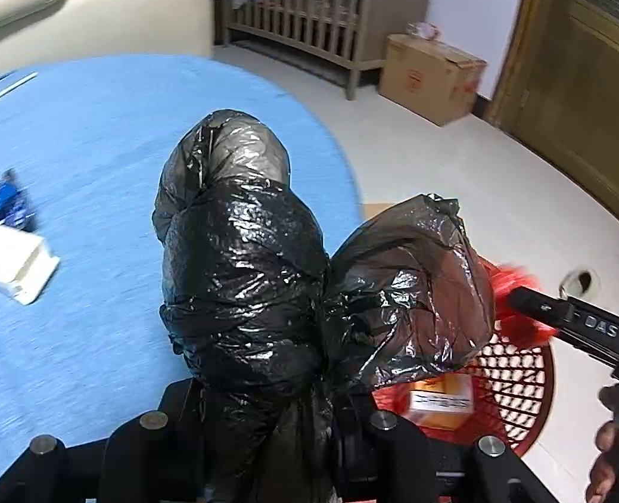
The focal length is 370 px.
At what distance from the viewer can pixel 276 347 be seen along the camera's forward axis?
8.9 cm

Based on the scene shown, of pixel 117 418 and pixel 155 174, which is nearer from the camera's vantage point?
pixel 117 418

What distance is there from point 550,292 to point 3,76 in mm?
1718

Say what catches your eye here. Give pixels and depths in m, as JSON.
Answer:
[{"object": "blue table", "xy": [37, 160], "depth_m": 0.327}, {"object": "white box", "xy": [5, 261], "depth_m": 0.208}]

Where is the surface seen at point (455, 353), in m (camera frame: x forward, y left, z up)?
(0.108, -0.047, -0.032)

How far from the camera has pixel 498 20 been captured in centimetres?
159.5

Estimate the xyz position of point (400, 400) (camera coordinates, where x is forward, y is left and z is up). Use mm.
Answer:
(344, -95, -149)

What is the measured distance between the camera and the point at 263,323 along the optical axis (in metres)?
0.09

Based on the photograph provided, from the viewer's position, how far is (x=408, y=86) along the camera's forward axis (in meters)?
1.83

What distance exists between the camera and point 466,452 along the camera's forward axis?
0.07m

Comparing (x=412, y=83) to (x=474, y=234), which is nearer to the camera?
(x=474, y=234)

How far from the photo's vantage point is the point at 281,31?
1.98 metres

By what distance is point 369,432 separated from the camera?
7.6 cm

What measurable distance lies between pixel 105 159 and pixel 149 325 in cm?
21.5

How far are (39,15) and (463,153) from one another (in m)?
1.78

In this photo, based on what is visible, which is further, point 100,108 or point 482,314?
point 100,108

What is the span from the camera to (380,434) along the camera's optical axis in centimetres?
7.5

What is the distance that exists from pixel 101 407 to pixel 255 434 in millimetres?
149
